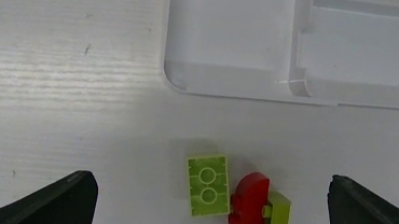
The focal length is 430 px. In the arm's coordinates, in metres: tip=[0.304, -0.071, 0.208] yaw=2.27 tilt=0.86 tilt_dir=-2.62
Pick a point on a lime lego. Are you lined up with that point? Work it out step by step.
Lime lego: at (206, 184)
Going straight down, the gripper lands at: (171, 145)
Gap right in the picture ≈ 0.026 m
Gap up in the picture ≈ -0.030 m
Picture right, in the arm's axes = (cos(yaw), sin(yaw)) = (cos(2.27), sin(2.27)) = (-0.644, 0.765)
Picture up, in the arm's axes = (-sin(yaw), cos(yaw)) = (-0.765, -0.644)
Move = gap right × picture right + gap up × picture up = 0.026 × (-0.644, 0.765) + (-0.030) × (-0.765, -0.644) = (0.006, 0.039) m
Target = tip + move = (0.304, -0.071) + (0.006, 0.039) = (0.310, -0.032) m
Length of the move = √(0.006² + 0.039²) = 0.039 m
Lined up (within 0.02 m)? 0.039 ≥ 0.02, so no
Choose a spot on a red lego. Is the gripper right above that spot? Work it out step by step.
Red lego: at (249, 213)
Going straight down, the gripper lands at: (171, 145)
Gap right in the picture ≈ 0.058 m
Gap up in the picture ≈ -0.051 m
Picture right, in the arm's axes = (cos(yaw), sin(yaw)) = (cos(2.27), sin(2.27)) = (-0.644, 0.765)
Picture up, in the arm's axes = (-sin(yaw), cos(yaw)) = (-0.765, -0.644)
Move = gap right × picture right + gap up × picture up = 0.058 × (-0.644, 0.765) + (-0.051) × (-0.765, -0.644) = (0.002, 0.077) m
Target = tip + move = (0.304, -0.071) + (0.002, 0.077) = (0.306, 0.006) m
Length of the move = √(0.002² + 0.077²) = 0.077 m
Lined up (within 0.02 m)? 0.077 ≥ 0.02, so no
